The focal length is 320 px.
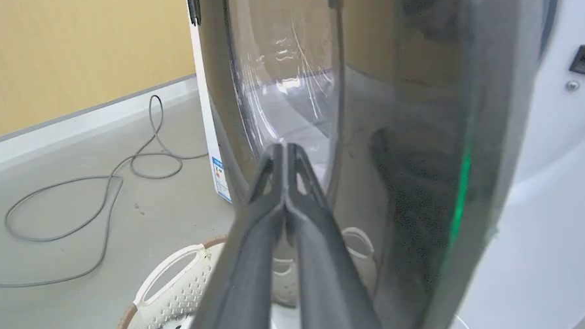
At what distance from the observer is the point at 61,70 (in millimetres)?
880

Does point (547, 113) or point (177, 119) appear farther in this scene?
point (177, 119)

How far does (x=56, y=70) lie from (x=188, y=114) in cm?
41.2

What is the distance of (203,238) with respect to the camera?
0.700 meters

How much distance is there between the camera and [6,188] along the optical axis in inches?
31.39

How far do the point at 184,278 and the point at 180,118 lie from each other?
729mm

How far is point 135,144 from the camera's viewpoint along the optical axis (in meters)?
0.965

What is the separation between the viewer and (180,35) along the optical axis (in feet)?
3.542

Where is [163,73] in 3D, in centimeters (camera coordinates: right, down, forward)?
(-46.3, -32.5, 109.8)

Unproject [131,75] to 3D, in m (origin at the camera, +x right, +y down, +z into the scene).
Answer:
(-0.543, -0.299, 1.024)

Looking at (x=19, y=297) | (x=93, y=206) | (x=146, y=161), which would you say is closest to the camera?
(x=19, y=297)

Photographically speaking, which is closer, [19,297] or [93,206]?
[19,297]

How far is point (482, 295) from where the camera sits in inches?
15.88

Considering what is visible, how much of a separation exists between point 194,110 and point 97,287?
0.690 meters

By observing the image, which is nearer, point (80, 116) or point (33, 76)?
point (33, 76)

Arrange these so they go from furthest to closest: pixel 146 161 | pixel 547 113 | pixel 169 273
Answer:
1. pixel 146 161
2. pixel 169 273
3. pixel 547 113

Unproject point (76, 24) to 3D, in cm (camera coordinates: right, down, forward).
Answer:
(-62.4, -40.3, 85.1)

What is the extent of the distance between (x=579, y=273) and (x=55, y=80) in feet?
3.872

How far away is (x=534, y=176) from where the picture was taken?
1.003 feet

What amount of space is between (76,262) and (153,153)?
0.376 metres

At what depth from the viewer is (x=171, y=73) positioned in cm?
112.4

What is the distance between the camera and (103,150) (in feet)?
3.086

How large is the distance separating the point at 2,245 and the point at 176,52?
2.487 feet
